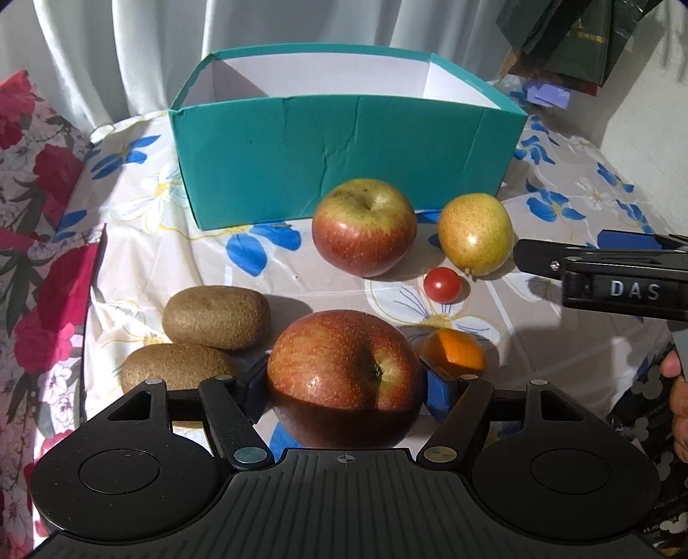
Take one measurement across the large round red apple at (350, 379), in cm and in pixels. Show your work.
Real span ≈ 5.8 cm
Opposite edges: (267, 379), (425, 379)
Span in pixels = 425 - 267 = 158 px
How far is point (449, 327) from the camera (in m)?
0.217
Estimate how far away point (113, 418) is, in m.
0.066
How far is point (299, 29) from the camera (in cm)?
41.2
